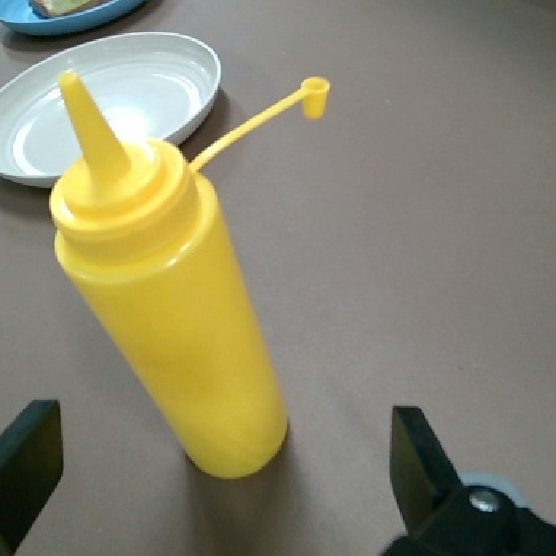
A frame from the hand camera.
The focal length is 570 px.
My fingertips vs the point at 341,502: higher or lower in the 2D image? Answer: higher
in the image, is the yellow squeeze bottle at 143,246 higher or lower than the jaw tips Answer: higher
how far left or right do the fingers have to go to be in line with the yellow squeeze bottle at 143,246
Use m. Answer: 0.020 m to the left
